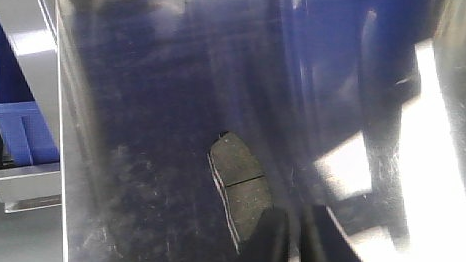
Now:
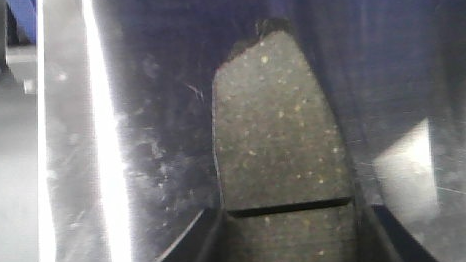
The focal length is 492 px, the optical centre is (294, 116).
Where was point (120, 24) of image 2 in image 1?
[118, 86]
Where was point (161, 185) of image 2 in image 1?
[155, 188]
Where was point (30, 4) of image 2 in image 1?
[20, 124]
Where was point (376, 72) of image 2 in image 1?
[312, 105]
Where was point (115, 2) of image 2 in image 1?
[114, 72]
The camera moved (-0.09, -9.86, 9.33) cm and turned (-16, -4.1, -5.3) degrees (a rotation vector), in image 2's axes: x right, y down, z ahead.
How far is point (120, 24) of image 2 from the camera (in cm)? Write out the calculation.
Same point in image 1: (118, 86)
Lens distortion: small
With the camera's turn undone = (118, 86) rotated by (16, 4.1, 5.3) degrees = (157, -71)
Disparity in y = -71 - 24 = -95 px
Pixels from centre = -71 - 116 = -187 px
Depth = (focal length * move down - pixels from centre * move ahead) / disparity = (492 * (-9.86) - (-187) * 9.33) / (-95) = (-4851.12 - (-1744.71)) / (-95) = -3106.41 / (-95) = 32.7 cm
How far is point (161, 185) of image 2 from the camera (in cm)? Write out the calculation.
Same point in image 1: (155, 188)
Lens distortion: small
With the camera's turn undone = (155, 188) rotated by (16, 4.1, 5.3) degrees = (193, 38)
Disparity in y = 38 - 185 = -147 px
Pixels from centre = 38 - 116 = -78 px
Depth = (focal length * move down - pixels from centre * move ahead) / disparity = (492 * (-9.86) - (-78) * 9.33) / (-147) = (-4851.12 - (-727.74)) / (-147) = -4123.38 / (-147) = 28.1 cm
